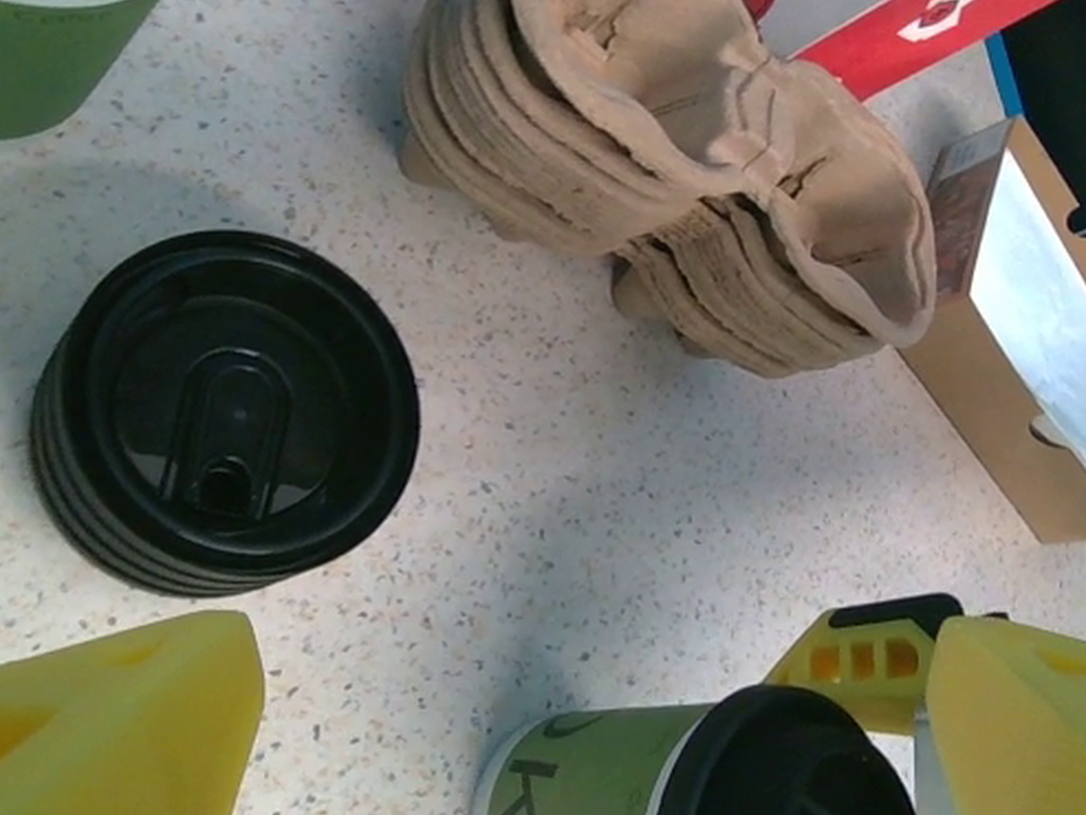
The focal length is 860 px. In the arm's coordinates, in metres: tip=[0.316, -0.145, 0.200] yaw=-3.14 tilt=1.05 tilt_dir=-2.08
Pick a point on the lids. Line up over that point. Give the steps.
Lids: at (227, 408)
Spot straight below the gripper: (143, 668)
Error right in the picture: about -0.001 m
Error up in the picture: about 0.063 m
Picture right, in the arm's axes = (cos(yaw), sin(yaw)) = (cos(-3.14), sin(-3.14)) = (-1.000, -0.002)
Picture up, in the arm's axes = (-sin(yaw), cos(yaw)) = (0.002, -1.000)
Move = error right * picture right + error up * picture up = -0.001 * (-1.000, -0.002) + 0.063 * (0.002, -1.000) = (0.001, -0.063) m
Target = tip + move = (0.316, -0.145) + (0.001, -0.063) = (0.317, -0.208) m
Length of the move = sqrt(0.001^2 + (-0.063)^2) = 0.063 m
Lined up before moving (within 0.02 m)? 0.063 >= 0.02, so no
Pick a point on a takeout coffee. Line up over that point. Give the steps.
Takeout coffee: at (613, 796)
Spot straight below the gripper: (143, 668)
Error right in the picture: about 0.103 m
Error up in the picture: about -0.030 m
Picture right, in the arm's axes = (cos(yaw), sin(yaw)) = (cos(-3.14), sin(-3.14)) = (-1.000, -0.002)
Picture up, in the arm's axes = (-sin(yaw), cos(yaw)) = (0.002, -1.000)
Move = error right * picture right + error up * picture up = 0.103 * (-1.000, -0.002) + (-0.030) * (0.002, -1.000) = (-0.103, 0.030) m
Target = tip + move = (0.316, -0.145) + (-0.103, 0.030) = (0.213, -0.115) m
Length of the move = sqrt((-0.103)^2 + 0.030^2) = 0.107 m
Lined up before moving (within 0.02 m)? 0.107 >= 0.02, so no
